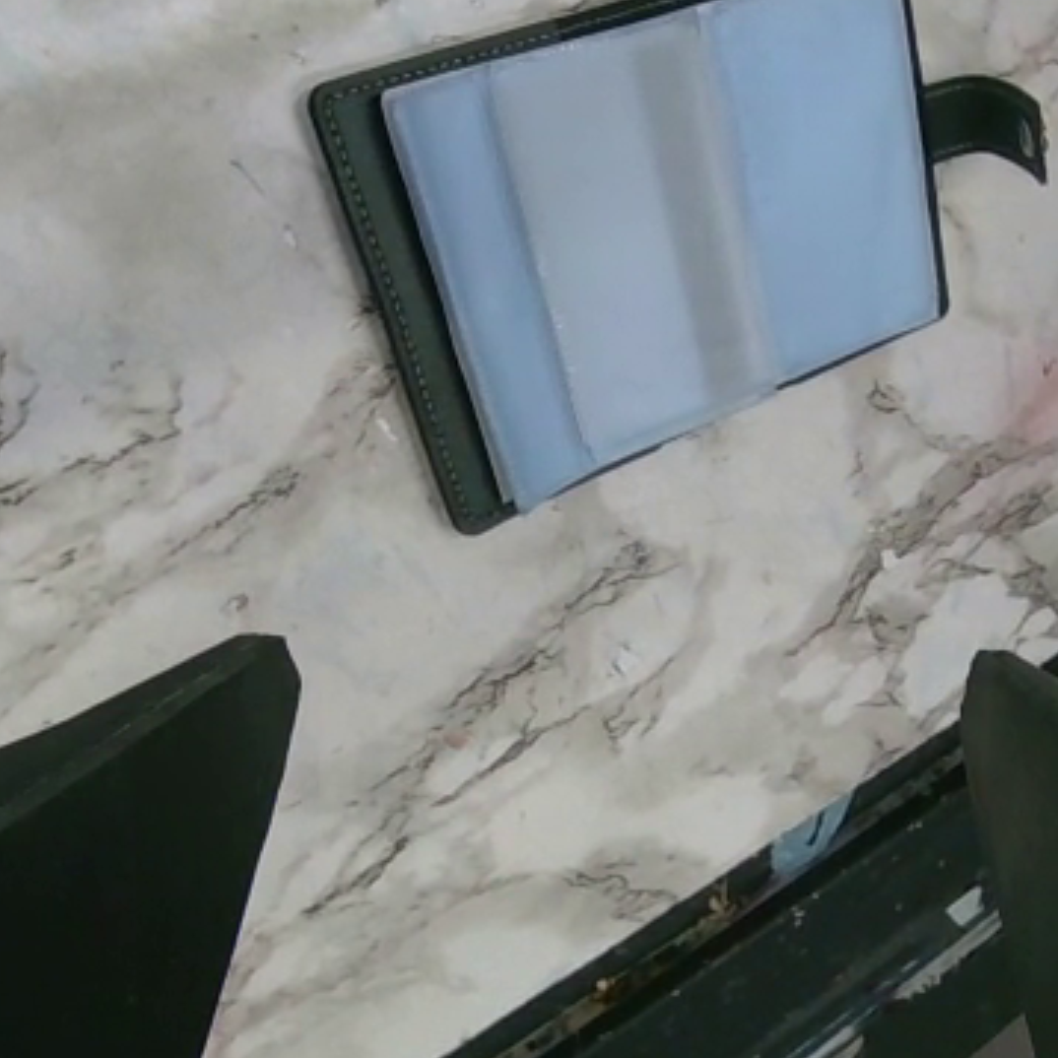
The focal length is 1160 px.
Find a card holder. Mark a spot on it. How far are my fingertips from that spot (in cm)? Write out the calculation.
Where the fingertips would meet: pixel (614, 680), depth: about 14.9 cm
Card holder: pixel (639, 211), depth: about 26.9 cm
Forward = object depth - fingertip depth = 26.9 - 14.9 = 12.0 cm
Right of the fingertips: about 0.1 cm
Down from the fingertips: about -9.4 cm
Distance = sqrt(forward^2 + right^2 + down^2) = sqrt(12.0^2 + 0.1^2 + (-9.4)^2) = 15.2 cm
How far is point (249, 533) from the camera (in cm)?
25.4
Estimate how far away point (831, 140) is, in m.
0.290
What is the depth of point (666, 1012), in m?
0.365
